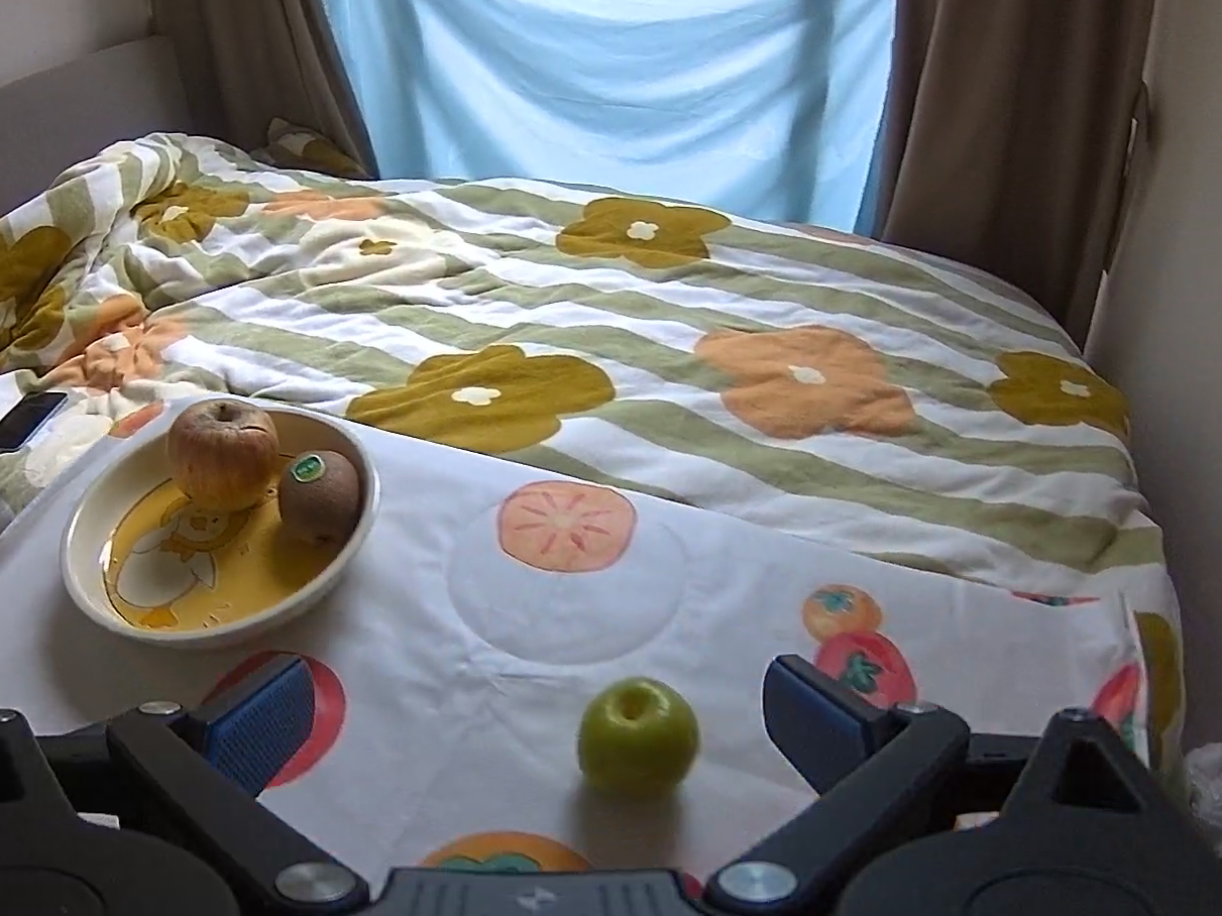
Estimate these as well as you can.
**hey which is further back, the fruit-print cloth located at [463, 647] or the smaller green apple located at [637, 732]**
The fruit-print cloth.

